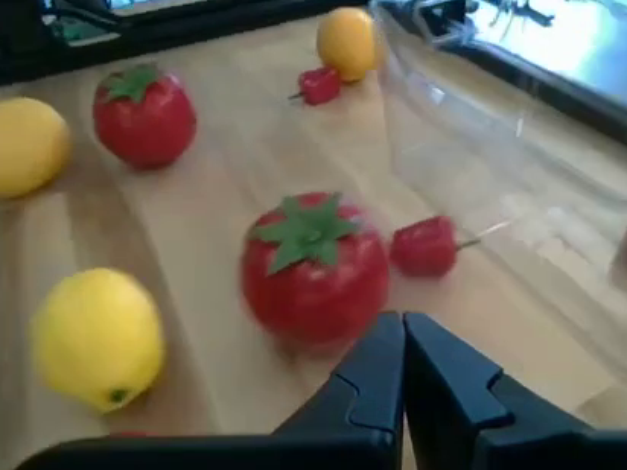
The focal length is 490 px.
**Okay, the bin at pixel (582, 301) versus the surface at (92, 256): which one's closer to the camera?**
The closer one is the bin at pixel (582, 301).

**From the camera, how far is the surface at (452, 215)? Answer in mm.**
About 301 mm from the camera.

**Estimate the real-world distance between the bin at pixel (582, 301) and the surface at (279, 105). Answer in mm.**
They're about 294 mm apart.

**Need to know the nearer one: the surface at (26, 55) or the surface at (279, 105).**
The surface at (279, 105), by the look of it.

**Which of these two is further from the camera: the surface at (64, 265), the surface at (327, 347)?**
That would be the surface at (64, 265).

